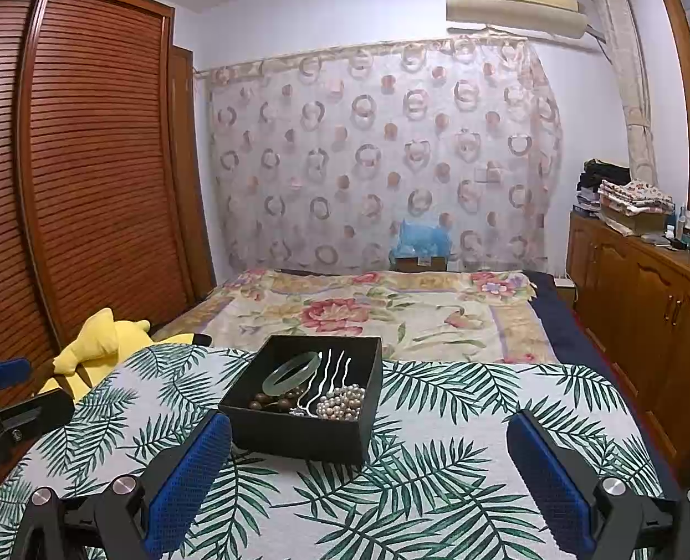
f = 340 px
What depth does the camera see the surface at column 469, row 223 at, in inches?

79.5 in

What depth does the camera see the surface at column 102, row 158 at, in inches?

35.9 in

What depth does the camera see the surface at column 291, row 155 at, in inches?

83.4 in

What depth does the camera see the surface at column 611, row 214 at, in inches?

52.8 in

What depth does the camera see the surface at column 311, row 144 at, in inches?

81.6 in

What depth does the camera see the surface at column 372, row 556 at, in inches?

7.0 in

